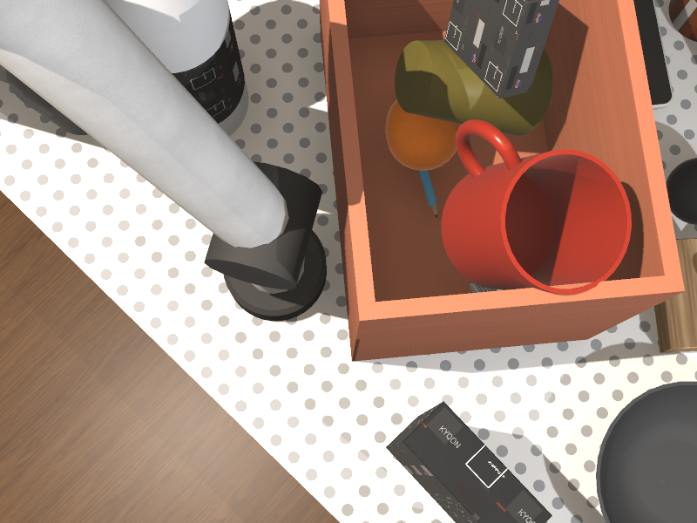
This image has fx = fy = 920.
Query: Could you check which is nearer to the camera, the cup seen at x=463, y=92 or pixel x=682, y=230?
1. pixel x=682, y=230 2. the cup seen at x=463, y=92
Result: 2
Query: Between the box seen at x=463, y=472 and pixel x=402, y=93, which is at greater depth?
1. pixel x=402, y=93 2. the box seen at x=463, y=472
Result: 1
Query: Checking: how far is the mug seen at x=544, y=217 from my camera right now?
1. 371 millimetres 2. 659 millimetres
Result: 2
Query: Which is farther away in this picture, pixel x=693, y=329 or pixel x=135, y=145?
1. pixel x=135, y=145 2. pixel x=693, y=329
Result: 2
